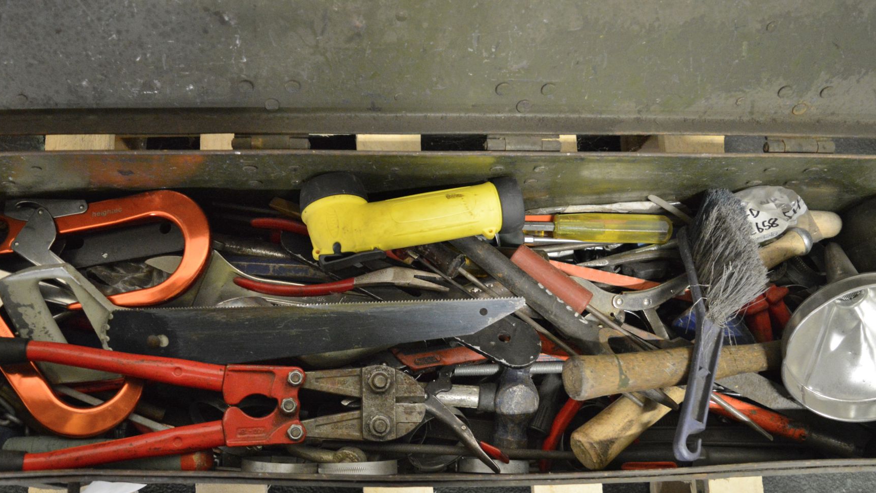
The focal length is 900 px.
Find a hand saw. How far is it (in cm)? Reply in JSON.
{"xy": [296, 327], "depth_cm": 83.9}
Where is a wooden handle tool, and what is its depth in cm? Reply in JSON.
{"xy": [659, 369], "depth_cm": 82.8}
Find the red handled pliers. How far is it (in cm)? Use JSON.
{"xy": [350, 282], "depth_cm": 87.5}
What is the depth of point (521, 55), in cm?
85.2
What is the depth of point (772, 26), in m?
0.848
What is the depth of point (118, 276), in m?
0.898
